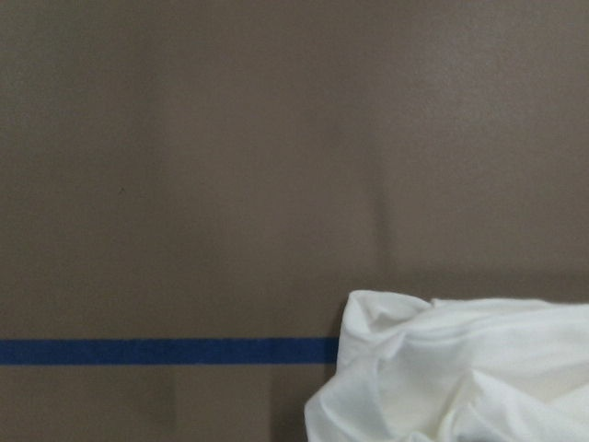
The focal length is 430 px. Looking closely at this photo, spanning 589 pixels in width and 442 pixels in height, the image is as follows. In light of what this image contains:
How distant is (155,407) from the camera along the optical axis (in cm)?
16.8

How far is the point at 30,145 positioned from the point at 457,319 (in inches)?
7.51

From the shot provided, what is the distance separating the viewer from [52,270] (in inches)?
6.97

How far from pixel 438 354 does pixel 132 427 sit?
0.121 meters

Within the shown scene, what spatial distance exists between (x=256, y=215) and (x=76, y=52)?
0.360ft

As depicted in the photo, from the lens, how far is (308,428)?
0.160 meters

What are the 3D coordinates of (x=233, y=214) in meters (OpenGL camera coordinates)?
(-0.026, 0.004, -0.177)

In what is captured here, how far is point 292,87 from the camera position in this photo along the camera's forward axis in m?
0.185

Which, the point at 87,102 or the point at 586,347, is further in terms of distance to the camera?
the point at 87,102

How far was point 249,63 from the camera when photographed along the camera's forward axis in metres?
0.187

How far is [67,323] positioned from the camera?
0.173m

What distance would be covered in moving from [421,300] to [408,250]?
21 mm

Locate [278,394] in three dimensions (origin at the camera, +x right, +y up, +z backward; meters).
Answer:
(-0.006, -0.067, -0.167)

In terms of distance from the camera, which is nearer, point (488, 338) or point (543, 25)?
point (488, 338)

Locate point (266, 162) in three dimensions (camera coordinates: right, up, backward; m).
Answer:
(-0.012, 0.026, -0.180)

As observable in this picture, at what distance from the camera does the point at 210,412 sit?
167mm

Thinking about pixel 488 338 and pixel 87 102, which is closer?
pixel 488 338

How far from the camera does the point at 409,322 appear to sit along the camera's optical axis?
0.532ft

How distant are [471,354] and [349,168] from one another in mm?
86

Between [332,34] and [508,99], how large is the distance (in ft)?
0.264

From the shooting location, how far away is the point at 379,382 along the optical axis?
6.30 inches
